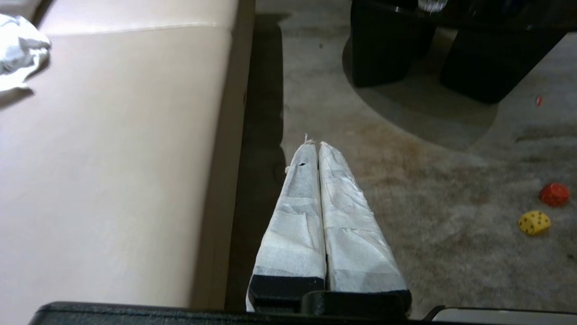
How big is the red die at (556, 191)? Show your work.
Actual span: about 7.1 cm
Edge pixels: (549, 206), (560, 183)
Apparent span = sqrt((560 - 549)^2 + (206 - 183)^2) = 25 px
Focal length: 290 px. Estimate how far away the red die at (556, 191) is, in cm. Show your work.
Depth = focal length * actual span / apparent span = 290 * 7.1 / 25 = 82.4 cm
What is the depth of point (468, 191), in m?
0.88
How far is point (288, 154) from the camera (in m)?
0.99
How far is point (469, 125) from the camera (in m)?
1.06
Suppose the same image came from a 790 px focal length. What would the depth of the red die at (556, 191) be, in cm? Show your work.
Depth = focal length * actual span / apparent span = 790 * 7.1 / 25 = 224.4 cm
